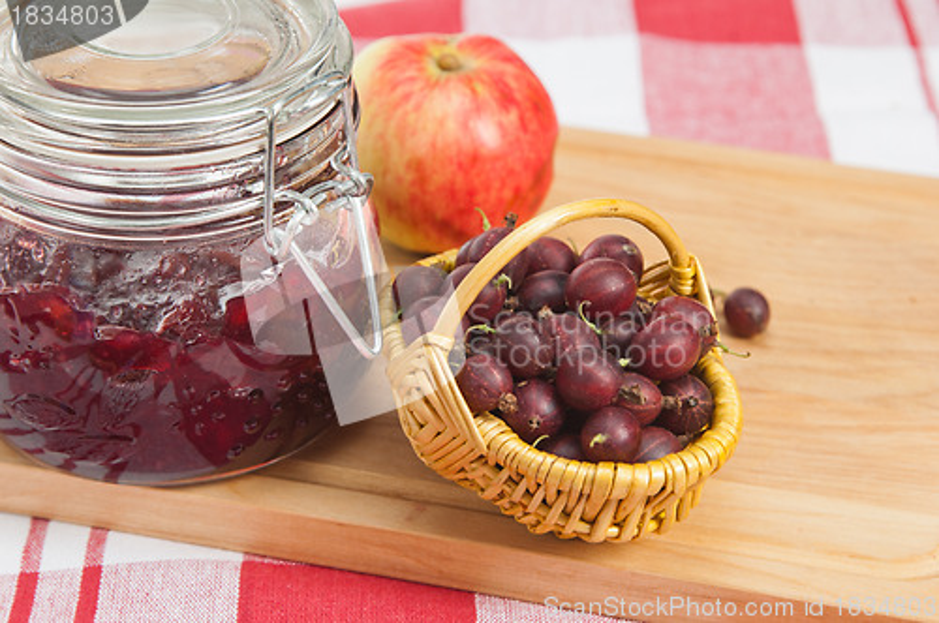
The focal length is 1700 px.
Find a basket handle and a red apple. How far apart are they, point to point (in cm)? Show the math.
Basket handle: pixel (545, 227), depth ≈ 47.7 cm
Red apple: pixel (451, 136), depth ≈ 61.9 cm
Difference in the image plane ≈ 4.9 cm
Depth difference = 61.9 - 47.7 = 14.2 cm
Distance = sqrt(difference in the image plane^2 + depth difference^2) = sqrt(4.9^2 + 14.2^2) = 15.0 cm
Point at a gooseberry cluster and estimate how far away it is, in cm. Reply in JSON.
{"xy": [571, 348], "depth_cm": 49.5}
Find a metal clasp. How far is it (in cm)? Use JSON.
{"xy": [316, 203], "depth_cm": 48.9}
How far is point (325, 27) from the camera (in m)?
0.509
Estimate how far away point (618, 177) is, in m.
0.710
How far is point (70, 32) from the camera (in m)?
0.504
